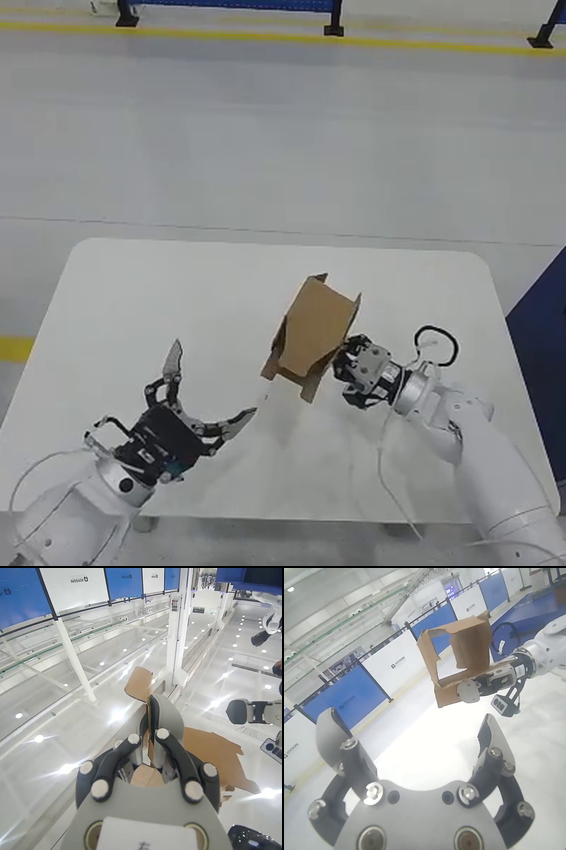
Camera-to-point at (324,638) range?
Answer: 4.15 metres.
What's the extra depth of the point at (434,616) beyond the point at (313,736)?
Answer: 0.67 metres.
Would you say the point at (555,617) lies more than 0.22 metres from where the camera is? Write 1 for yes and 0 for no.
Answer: 1
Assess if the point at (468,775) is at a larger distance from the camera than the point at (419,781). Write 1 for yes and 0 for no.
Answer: 0
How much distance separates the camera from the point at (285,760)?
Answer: 2.39 metres.
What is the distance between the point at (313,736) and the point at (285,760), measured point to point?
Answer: 0.72 metres.
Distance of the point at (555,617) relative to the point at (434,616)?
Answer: 3.52 metres.
